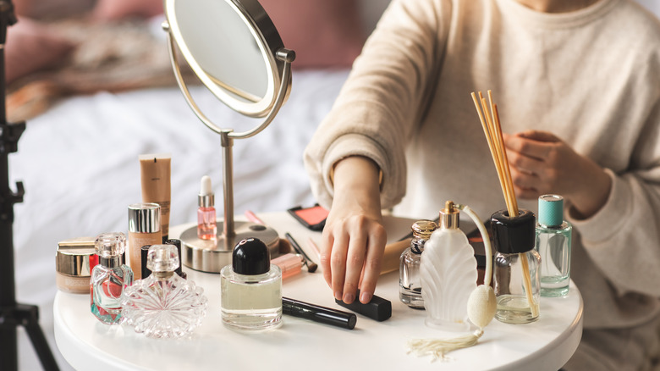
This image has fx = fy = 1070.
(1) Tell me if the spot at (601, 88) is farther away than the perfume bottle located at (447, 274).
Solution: Yes.
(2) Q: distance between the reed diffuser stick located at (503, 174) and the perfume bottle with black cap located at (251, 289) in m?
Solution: ~0.273 meters.
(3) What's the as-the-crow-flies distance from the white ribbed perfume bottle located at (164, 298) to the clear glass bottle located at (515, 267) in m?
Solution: ~0.349 meters.
